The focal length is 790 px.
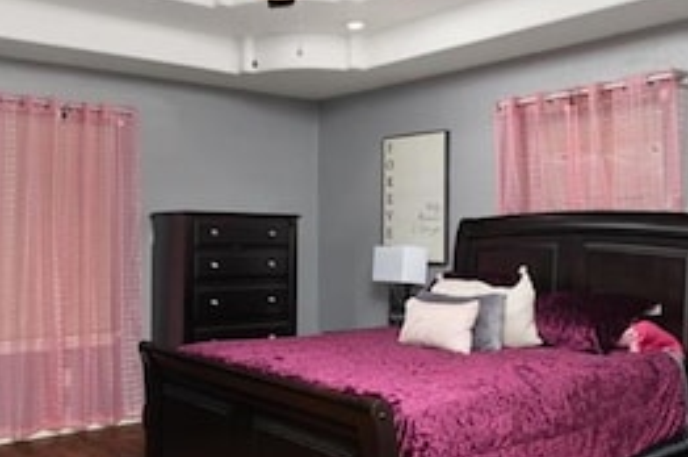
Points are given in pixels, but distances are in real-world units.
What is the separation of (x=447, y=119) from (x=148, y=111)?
205cm

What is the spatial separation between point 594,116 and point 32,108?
10.9 feet

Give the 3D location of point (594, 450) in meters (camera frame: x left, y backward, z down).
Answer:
(-0.98, -3.19, 0.87)

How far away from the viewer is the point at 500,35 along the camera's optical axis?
4.33m

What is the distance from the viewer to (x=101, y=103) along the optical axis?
5119mm

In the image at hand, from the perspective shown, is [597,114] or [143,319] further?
[143,319]

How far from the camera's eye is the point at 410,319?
3.96 metres

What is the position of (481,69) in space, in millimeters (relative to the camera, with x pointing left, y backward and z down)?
(-863, -5107, -1014)

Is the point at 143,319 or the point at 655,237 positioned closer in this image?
the point at 655,237

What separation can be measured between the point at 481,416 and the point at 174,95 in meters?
3.62

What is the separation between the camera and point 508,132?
4845 millimetres

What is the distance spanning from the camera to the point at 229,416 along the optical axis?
3.06 m

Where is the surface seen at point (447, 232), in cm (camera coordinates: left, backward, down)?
(-67, -530, 2)

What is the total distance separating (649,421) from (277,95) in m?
3.70

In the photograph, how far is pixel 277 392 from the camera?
2791 mm

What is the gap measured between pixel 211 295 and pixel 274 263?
1.73ft

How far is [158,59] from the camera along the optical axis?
190 inches

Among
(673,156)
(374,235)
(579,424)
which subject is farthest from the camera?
(374,235)

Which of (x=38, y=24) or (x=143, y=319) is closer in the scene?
(x=38, y=24)

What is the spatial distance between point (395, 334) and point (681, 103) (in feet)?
6.16

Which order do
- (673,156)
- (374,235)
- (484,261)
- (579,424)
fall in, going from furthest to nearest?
(374,235), (484,261), (673,156), (579,424)

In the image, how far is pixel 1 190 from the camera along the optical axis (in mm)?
4684

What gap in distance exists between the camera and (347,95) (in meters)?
6.15
